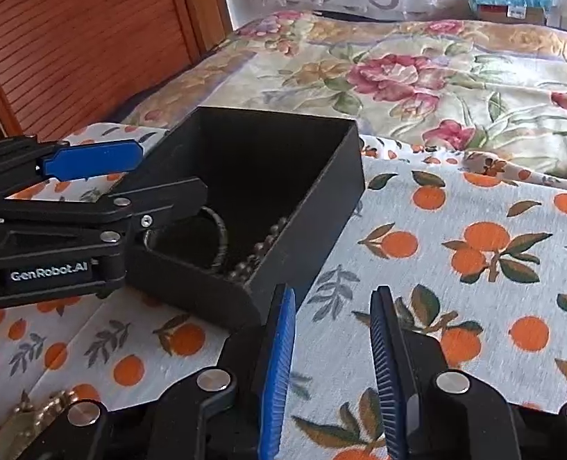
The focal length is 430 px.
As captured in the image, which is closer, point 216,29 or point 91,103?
point 91,103

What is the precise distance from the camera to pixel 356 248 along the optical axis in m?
0.251

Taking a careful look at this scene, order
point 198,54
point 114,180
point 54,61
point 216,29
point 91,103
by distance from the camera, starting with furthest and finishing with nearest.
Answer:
point 216,29
point 198,54
point 91,103
point 54,61
point 114,180

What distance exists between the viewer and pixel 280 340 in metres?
0.097

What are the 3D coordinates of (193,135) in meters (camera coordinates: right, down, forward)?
(-0.067, -0.068, 0.302)

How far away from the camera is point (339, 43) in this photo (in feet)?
3.945

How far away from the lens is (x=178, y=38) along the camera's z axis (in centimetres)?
125.4

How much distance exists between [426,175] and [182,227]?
173mm

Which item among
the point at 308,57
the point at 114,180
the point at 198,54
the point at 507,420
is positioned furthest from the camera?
the point at 198,54

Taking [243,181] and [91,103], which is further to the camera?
[91,103]

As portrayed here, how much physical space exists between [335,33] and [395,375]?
134.3cm

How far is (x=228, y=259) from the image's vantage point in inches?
10.45

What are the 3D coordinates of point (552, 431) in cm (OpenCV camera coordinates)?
(4.7, 3.9, 6.0)

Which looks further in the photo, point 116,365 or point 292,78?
point 292,78

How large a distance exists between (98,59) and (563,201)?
3.691 ft

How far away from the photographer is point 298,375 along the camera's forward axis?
0.664 feet

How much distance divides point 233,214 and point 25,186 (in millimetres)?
145

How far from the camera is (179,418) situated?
0.072 m

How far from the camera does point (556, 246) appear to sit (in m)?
0.212

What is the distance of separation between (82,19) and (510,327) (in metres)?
1.137

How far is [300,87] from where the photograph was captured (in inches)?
41.33

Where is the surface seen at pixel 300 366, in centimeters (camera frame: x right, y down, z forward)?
(0.8, 6.8, 20.6)

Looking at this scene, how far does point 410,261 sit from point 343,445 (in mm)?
110
